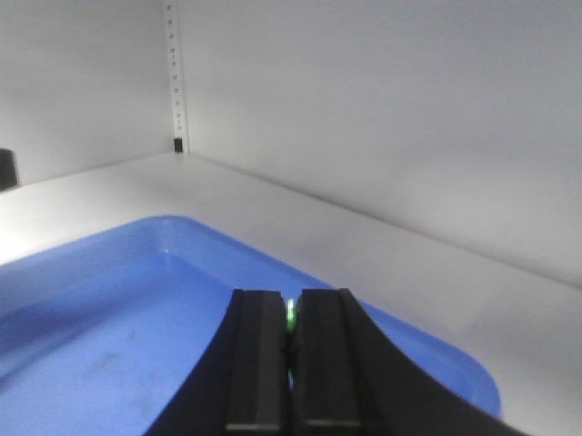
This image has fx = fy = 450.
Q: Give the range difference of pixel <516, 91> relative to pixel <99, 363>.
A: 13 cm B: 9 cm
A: B: 9 cm
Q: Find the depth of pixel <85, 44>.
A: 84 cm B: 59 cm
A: B: 59 cm
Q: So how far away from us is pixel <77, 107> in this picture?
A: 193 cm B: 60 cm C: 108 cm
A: B: 60 cm
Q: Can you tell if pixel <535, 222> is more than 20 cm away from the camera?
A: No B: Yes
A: B: Yes
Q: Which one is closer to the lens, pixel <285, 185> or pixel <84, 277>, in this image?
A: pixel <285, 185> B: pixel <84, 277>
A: B: pixel <84, 277>
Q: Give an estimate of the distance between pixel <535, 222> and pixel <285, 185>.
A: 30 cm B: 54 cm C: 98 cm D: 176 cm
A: A: 30 cm
